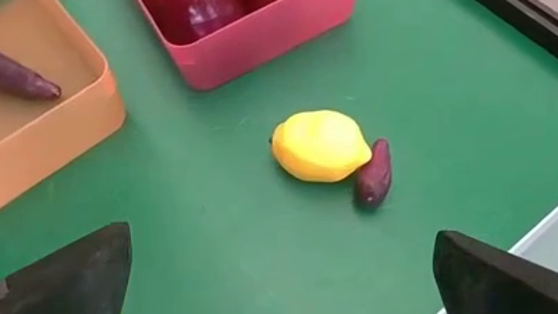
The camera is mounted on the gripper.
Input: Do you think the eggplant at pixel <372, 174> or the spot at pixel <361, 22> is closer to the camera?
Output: the eggplant at pixel <372, 174>
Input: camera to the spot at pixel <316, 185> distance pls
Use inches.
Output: 14 in
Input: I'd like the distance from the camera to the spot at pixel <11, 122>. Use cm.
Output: 40 cm
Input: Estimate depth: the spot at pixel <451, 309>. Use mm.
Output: 102 mm
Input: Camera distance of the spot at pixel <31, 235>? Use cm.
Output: 34 cm
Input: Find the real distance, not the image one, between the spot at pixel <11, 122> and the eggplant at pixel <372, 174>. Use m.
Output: 0.32 m
